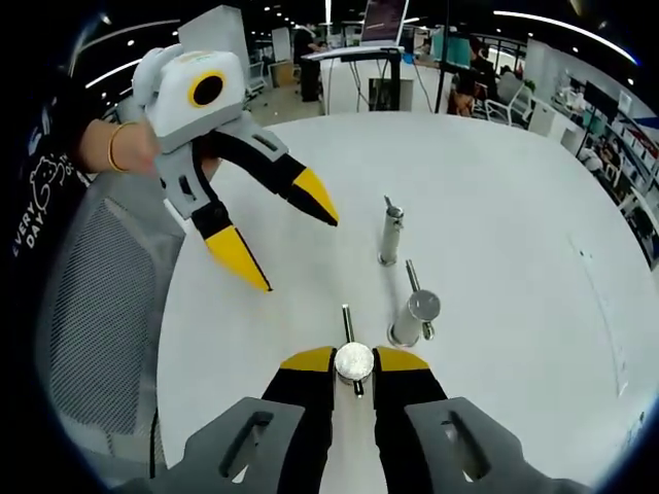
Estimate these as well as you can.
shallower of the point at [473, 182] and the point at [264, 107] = the point at [473, 182]
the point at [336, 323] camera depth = 17cm
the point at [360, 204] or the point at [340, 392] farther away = the point at [360, 204]
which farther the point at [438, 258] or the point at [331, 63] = the point at [331, 63]
